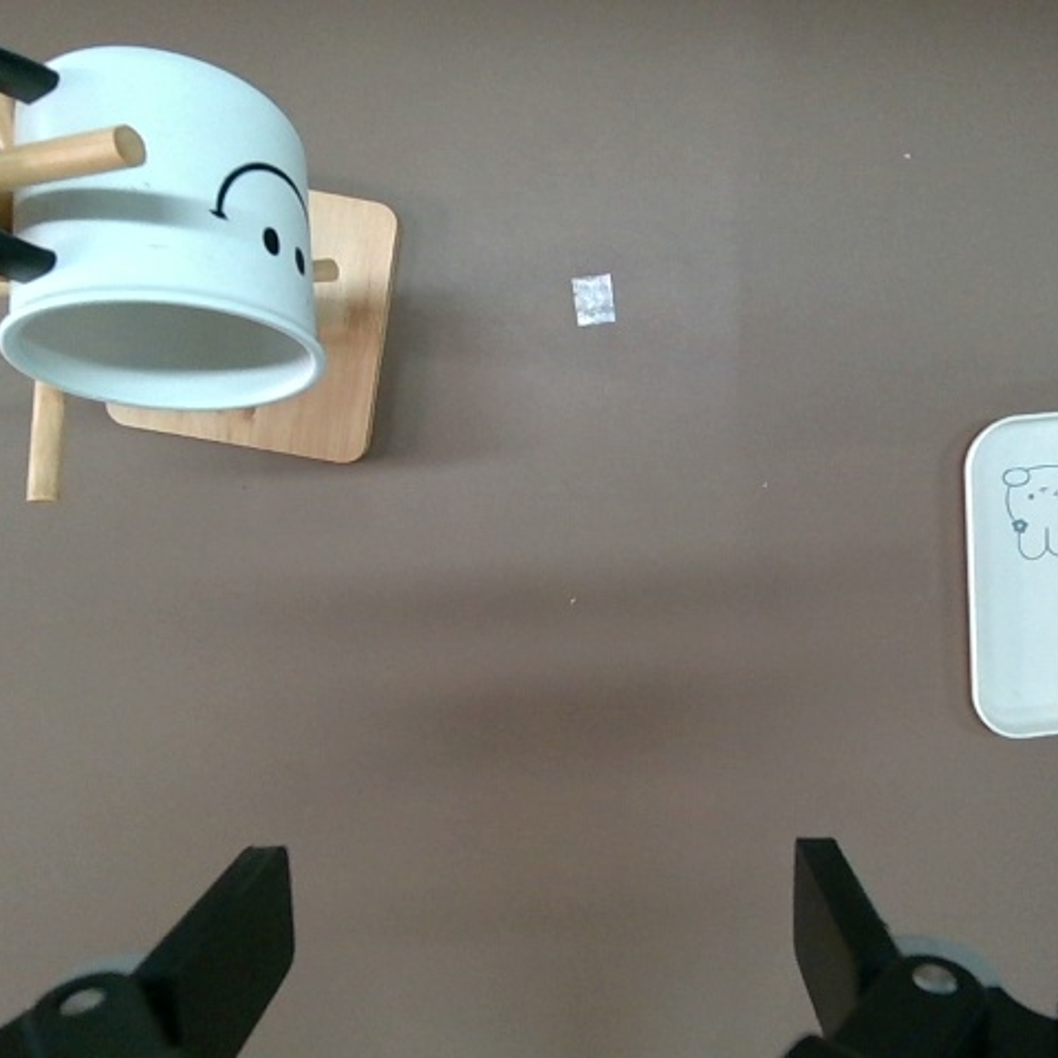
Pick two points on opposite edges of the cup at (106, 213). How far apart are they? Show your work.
Physical size ≈ 11.5 cm
Endpoints: (106, 47), (106, 400)
Size in pixels = 400 − 47 = 353 px
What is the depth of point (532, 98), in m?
0.523
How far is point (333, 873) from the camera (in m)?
0.583
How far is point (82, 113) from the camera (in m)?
0.249
